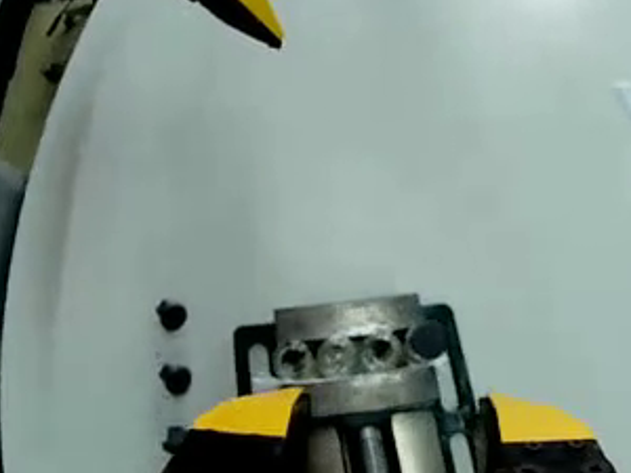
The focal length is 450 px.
Q1. What distance is there between the surface at (457, 101) and the surface at (457, 425)? Round it.
A1. 0.26 metres.

Q2. The surface at (562, 326) or the surface at (457, 101), which one's closer?
A2. The surface at (562, 326).

Q3. Estimate how far from the lens the surface at (436, 131) is. Round it.
A3. 0.34 metres.

Q4. Which lies at the greater depth: the surface at (181, 68) or the surface at (457, 425)?
A4. The surface at (181, 68).

Q5. Depth to the surface at (480, 352), please. Round it.
A5. 0.26 metres.

Q6. How far away from the viewer does the surface at (127, 125) sit? Round it.
A6. 0.34 metres.

